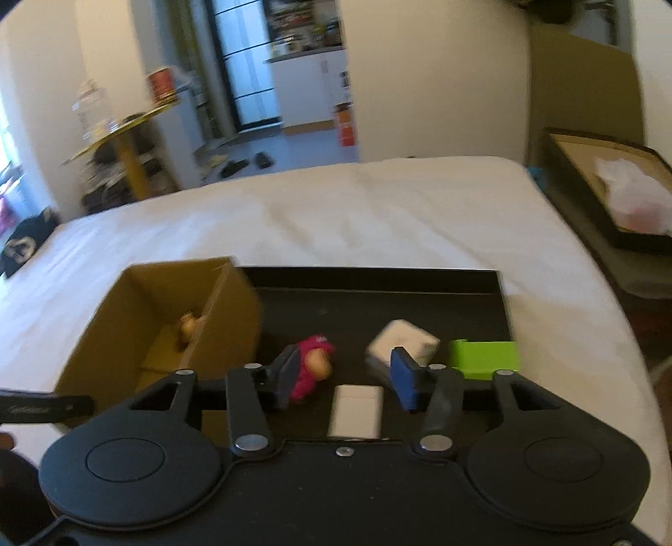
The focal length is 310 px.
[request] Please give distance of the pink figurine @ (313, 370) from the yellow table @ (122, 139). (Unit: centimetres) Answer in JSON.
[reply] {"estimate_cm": 113.0}
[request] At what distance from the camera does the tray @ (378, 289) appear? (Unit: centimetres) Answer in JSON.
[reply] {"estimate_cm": 33.5}
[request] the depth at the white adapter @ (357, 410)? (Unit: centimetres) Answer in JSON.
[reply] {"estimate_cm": 22.6}
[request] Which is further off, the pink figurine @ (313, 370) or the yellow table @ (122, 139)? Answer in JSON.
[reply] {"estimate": "yellow table"}
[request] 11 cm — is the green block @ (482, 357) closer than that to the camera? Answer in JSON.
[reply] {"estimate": false}
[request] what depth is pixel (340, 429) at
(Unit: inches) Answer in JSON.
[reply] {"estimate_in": 8.5}
